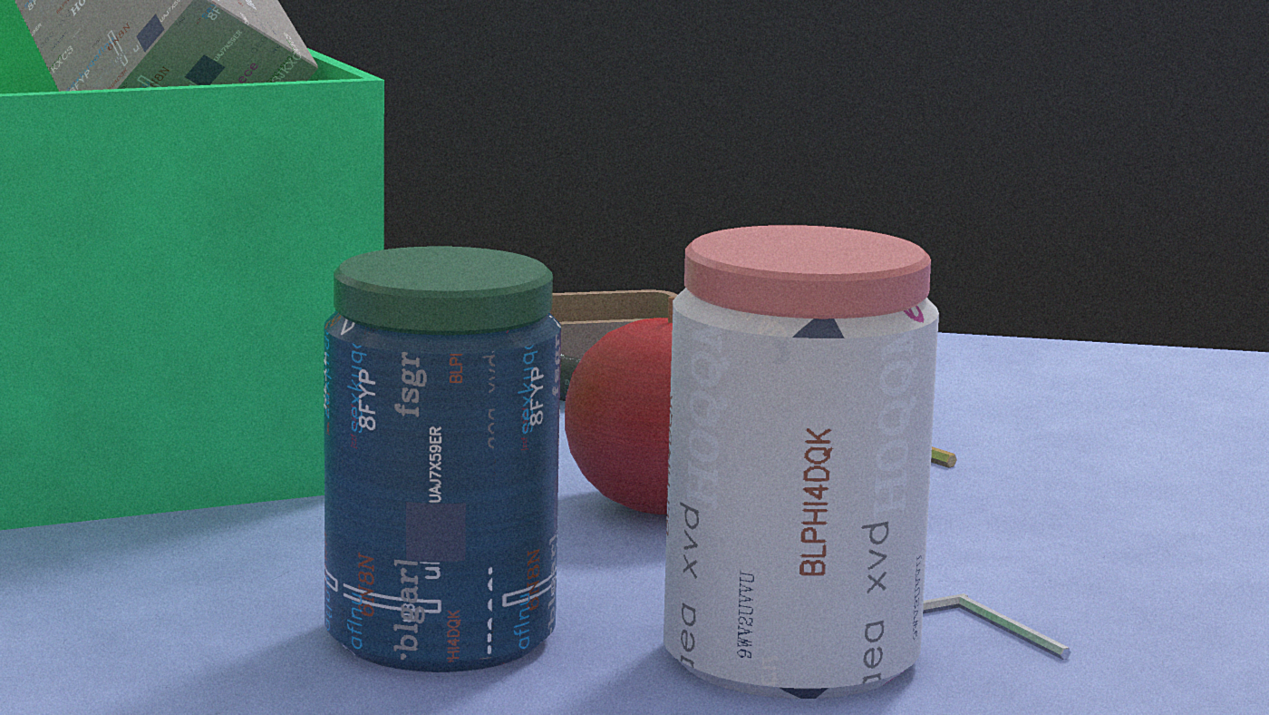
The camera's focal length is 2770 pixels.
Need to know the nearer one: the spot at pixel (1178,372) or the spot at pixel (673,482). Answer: For the spot at pixel (1178,372) versus the spot at pixel (673,482), closer to the camera is the spot at pixel (673,482).
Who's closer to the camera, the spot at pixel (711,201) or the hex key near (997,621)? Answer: Checking the spot at pixel (711,201) against the hex key near (997,621), the one with less depth is the hex key near (997,621).
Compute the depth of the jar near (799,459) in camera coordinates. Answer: The range from the camera to the jar near (799,459) is 898 millimeters.
